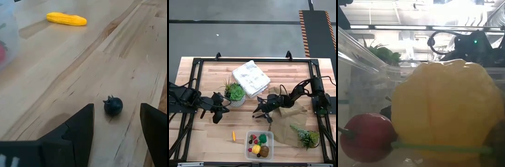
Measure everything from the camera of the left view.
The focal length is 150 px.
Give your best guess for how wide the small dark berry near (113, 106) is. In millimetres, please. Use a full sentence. The physical width of the small dark berry near (113, 106) comes out to 14 mm.
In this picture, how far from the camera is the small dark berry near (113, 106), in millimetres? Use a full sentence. The camera depth at the small dark berry near (113, 106) is 114 mm.
